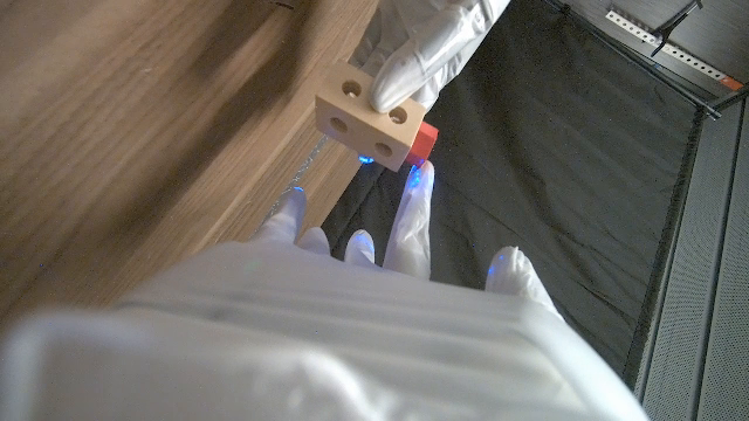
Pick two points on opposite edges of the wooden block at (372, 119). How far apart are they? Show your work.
True span ≈ 5.9 cm
Edge pixels: (320, 89), (412, 142)
Span in pixels = sqrt((412 - 320)^2 + (142 - 89)^2) = 106 px
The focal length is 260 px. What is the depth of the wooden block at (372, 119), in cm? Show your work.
Depth = focal length * true span / span in pixels = 260 * 5.9 / 106 = 14.5 cm
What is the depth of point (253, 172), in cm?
27.9
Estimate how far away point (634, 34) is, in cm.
163.2
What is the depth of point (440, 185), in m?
0.682
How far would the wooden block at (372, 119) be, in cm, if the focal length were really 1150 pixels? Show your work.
Depth = focal length * true span / span in pixels = 1150 * 5.9 / 106 = 64.0 cm
